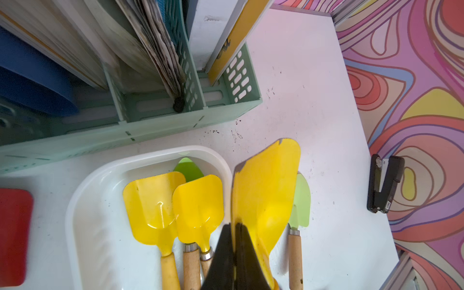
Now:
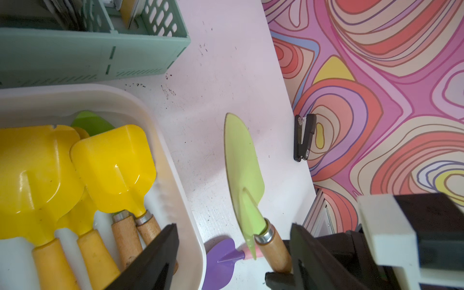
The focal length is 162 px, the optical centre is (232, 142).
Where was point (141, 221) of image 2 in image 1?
[205, 257]
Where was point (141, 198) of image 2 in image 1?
[208, 235]
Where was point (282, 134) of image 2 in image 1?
[352, 177]
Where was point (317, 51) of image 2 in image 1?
[411, 82]
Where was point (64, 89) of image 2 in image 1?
[169, 151]
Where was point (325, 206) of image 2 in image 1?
[413, 278]
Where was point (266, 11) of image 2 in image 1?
[340, 40]
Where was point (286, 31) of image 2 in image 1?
[365, 59]
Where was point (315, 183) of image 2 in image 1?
[398, 243]
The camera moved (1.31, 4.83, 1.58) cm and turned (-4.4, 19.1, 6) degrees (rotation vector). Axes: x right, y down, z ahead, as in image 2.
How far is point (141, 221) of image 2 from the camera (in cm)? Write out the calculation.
In image 1: (205, 257)
Lens distortion: small, but non-square pixels can throw off triangulation
Depth ≈ 19.7 cm
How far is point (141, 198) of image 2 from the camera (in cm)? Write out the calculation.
In image 1: (208, 235)
Lens distortion: small, but non-square pixels can throw off triangulation
Depth ≈ 20.4 cm
